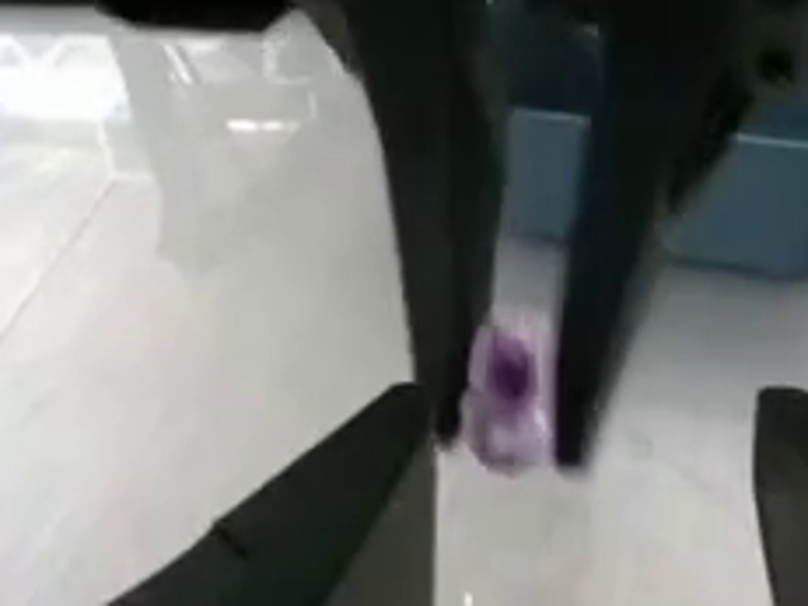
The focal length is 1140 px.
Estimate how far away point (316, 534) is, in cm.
7.4
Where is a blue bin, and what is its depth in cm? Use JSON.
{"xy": [771, 222], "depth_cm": 36.5}
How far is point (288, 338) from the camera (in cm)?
37.4
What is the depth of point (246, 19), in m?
0.227
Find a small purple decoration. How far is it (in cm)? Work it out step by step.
Pixel: (505, 404)
Edge pixels: (507, 327), (507, 471)
Apparent span = 471 - 327 = 144 px
Real span ≈ 2.0 cm
Distance = focal length * real span / apparent span = 1140 * 2.0 / 144 = 15.8 cm
